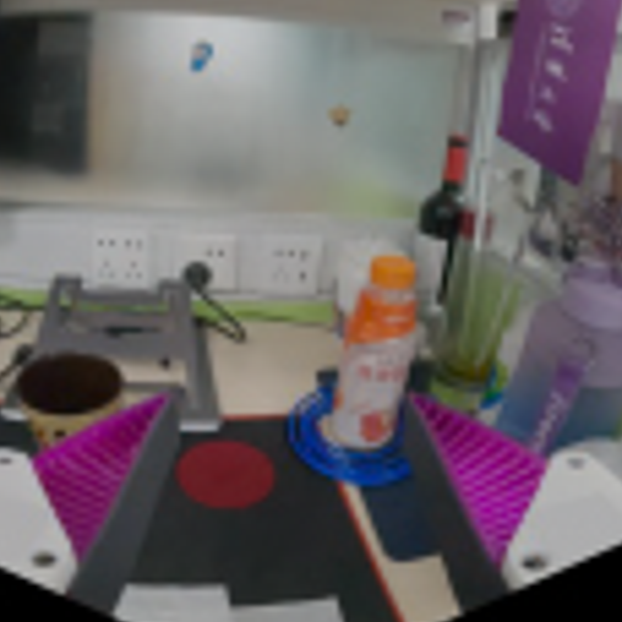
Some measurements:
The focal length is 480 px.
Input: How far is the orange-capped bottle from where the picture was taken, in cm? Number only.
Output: 39.1
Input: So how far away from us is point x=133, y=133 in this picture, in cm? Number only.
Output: 54.9
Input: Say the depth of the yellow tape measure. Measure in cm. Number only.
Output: not found
